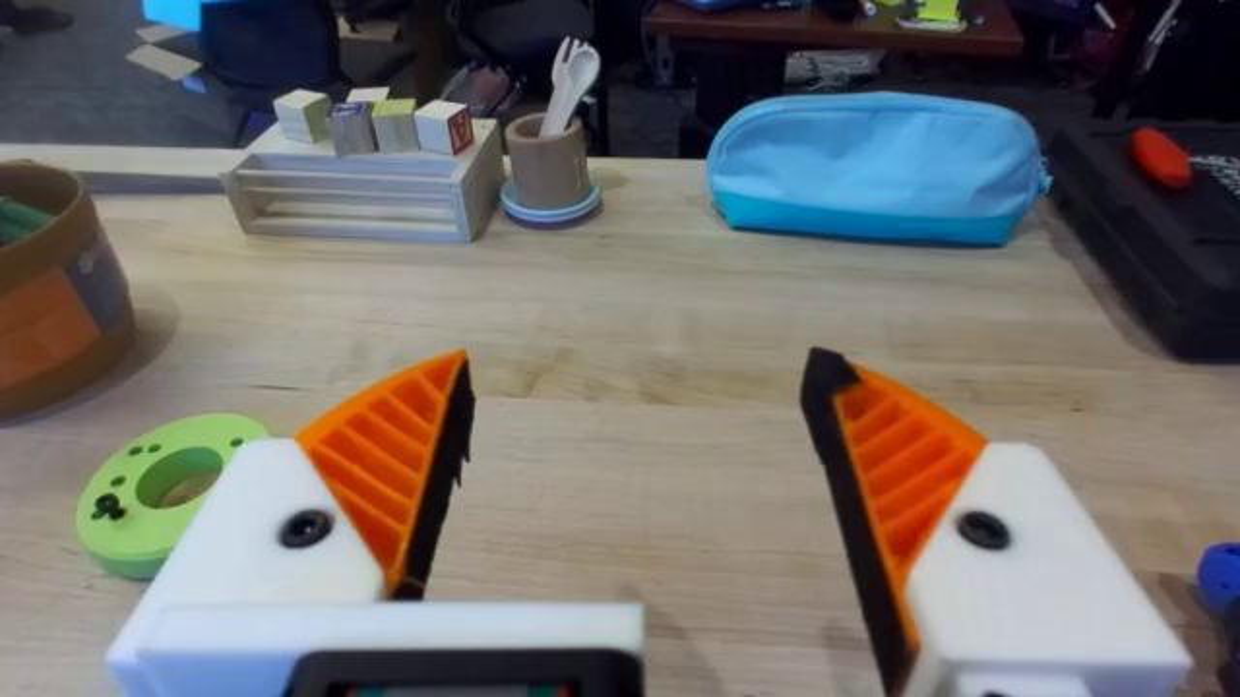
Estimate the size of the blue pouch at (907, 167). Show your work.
True size ≈ 24.0 cm
Endpoints: (708, 158), (1044, 174)
Size in pixels = √((1044 − 708)² + (174 − 158)²) = 336 px
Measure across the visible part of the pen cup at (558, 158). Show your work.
True size ≈ 5.5 cm
Endpoints: (512, 166), (585, 155)
Size in pixels = √((585 − 512)² + (166 − 155)²) = 74 px
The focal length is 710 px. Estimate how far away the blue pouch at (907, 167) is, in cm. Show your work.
Depth = focal length × true size / size in pixels = 710 × 24.0 / 336 = 50.7 cm
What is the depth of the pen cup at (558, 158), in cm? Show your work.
Depth = focal length × true size / size in pixels = 710 × 5.5 / 74 = 52.8 cm
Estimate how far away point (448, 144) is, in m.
0.526
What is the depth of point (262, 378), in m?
0.421
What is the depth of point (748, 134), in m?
0.518
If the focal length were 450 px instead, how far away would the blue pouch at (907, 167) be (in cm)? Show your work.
Depth = focal length × true size / size in pixels = 450 × 24.0 / 336 = 32.1 cm
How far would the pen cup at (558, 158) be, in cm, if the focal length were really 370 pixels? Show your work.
Depth = focal length × true size / size in pixels = 370 × 5.5 / 74 = 27.5 cm
